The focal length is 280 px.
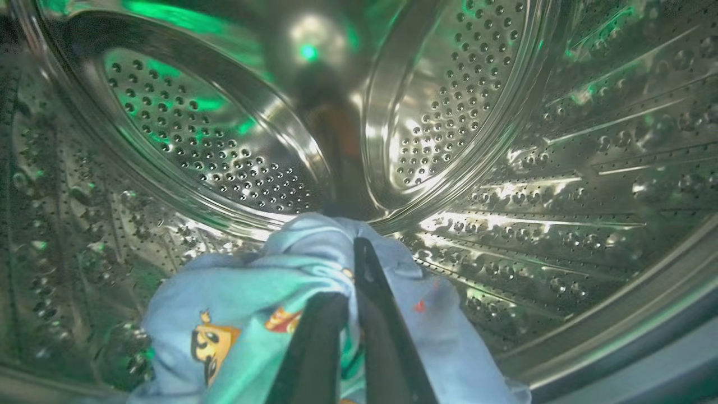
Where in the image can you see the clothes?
[235,302]

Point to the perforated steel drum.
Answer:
(460, 113)

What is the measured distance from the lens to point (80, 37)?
0.22 meters
